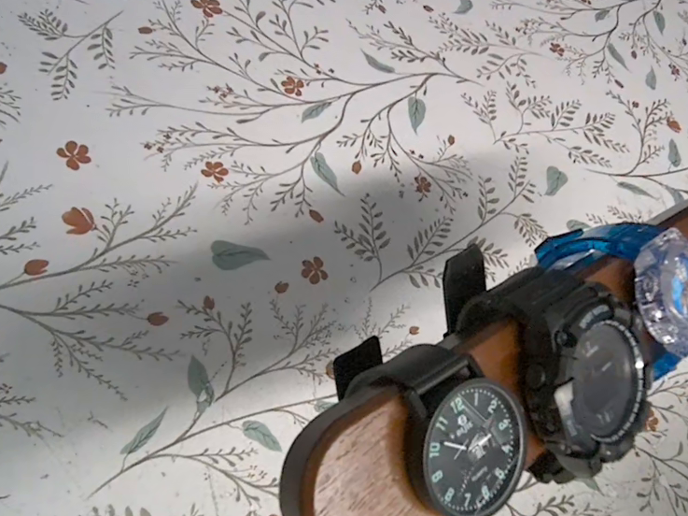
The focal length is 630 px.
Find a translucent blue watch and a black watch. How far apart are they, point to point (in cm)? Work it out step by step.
Translucent blue watch: pixel (677, 280), depth ~ 22.9 cm
Black watch: pixel (465, 433), depth ~ 18.1 cm
Gap across the image ~ 9.3 cm
Depth gap = 22.9 - 18.1 = 4.8 cm
Straight-line distance = sqrt(gap across the image**2 + depth gap**2) = sqrt(9.3**2 + 4.8**2) = 10.5 cm
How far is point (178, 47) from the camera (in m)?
0.396
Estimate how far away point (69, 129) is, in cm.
34.7
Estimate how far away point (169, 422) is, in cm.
30.7
